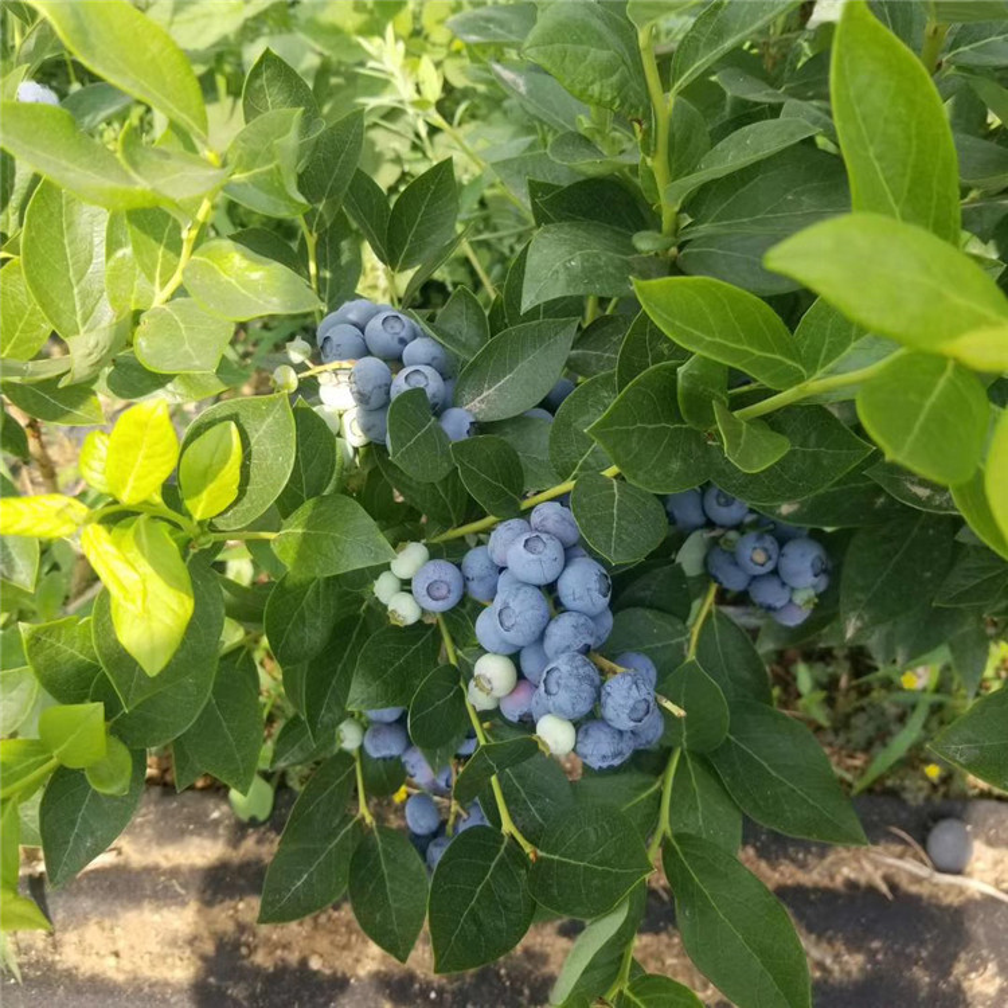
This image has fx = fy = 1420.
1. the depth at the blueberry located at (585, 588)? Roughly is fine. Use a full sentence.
The blueberry located at (585, 588) sits 0.38 m from the camera.
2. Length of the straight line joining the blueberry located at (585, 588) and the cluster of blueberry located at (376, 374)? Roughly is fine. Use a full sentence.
As the crow flies, the blueberry located at (585, 588) to the cluster of blueberry located at (376, 374) is 0.09 m.
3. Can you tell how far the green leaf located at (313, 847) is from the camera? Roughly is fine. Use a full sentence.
The range from the camera to the green leaf located at (313, 847) is 0.49 m.
